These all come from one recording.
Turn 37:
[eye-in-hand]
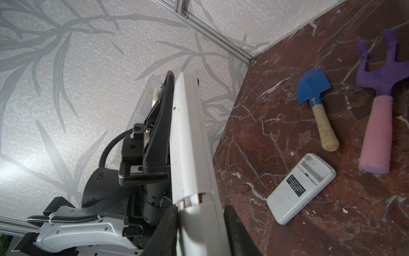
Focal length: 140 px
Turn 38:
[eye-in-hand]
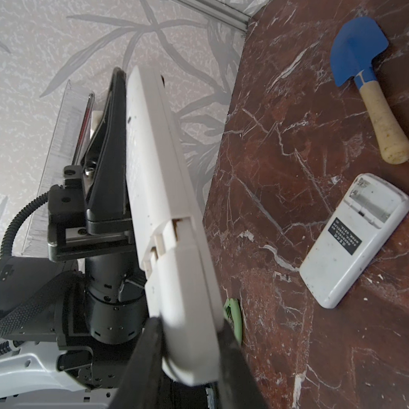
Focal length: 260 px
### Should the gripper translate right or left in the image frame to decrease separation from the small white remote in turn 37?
Right

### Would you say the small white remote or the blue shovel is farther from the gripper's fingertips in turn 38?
The blue shovel

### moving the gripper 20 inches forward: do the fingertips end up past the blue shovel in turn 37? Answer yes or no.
Yes

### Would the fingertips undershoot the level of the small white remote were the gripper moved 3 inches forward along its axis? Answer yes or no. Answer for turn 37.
Yes

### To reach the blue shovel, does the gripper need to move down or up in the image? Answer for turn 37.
Up

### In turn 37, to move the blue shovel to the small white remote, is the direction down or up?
Down

